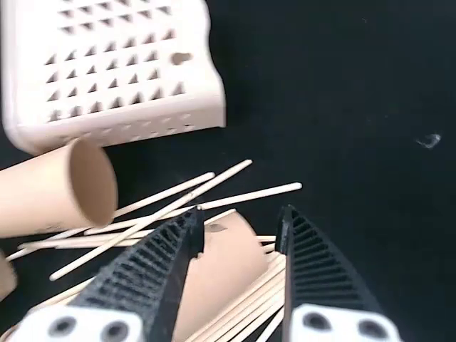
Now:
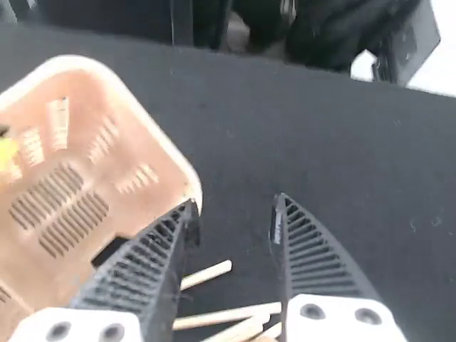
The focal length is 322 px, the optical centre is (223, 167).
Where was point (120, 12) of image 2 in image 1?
out of view
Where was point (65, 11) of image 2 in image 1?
out of view
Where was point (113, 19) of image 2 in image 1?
out of view
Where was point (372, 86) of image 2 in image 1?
out of view
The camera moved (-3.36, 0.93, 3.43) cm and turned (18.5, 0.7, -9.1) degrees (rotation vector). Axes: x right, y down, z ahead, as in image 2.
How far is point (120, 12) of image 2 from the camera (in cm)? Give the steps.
In image 1: out of view, so can't triangulate
Depth by eye: about 55.6 cm
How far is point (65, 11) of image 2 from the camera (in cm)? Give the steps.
In image 1: out of view, so can't triangulate
Depth by eye: about 54.8 cm
